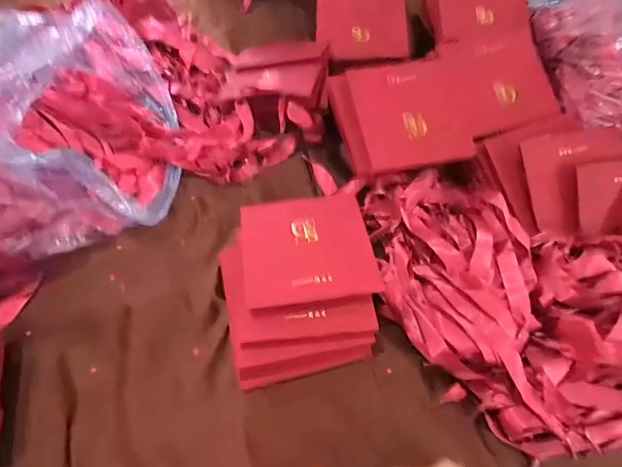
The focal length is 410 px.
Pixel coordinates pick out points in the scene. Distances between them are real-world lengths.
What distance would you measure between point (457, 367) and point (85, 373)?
0.37m

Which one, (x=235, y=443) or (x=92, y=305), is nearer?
(x=235, y=443)

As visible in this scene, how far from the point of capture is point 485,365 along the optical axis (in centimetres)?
39.8

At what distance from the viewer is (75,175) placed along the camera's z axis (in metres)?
0.44

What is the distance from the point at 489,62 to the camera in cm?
55.2

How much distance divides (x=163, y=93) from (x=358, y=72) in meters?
0.27

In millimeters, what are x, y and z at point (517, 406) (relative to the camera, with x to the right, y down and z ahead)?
(201, 167, 408)

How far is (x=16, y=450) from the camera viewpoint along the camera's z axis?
1.259ft

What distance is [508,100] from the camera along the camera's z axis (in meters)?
0.54

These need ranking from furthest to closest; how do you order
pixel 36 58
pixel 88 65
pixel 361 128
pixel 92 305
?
pixel 88 65
pixel 361 128
pixel 92 305
pixel 36 58

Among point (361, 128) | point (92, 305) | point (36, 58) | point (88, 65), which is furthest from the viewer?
point (88, 65)

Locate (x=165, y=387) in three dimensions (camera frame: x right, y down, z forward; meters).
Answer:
(-0.146, 0.154, 0.420)

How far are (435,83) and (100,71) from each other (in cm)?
46.0

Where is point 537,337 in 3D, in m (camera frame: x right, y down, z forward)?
(0.235, 0.107, 0.433)

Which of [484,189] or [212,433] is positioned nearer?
[212,433]

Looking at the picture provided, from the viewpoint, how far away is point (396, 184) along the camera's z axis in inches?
20.88

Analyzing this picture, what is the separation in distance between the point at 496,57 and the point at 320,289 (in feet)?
1.35

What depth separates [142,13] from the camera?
635mm

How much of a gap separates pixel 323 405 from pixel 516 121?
424mm

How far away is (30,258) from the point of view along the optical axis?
1.471ft

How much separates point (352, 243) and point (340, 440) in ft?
0.63

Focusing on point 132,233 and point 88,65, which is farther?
point 88,65

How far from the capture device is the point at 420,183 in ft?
1.72
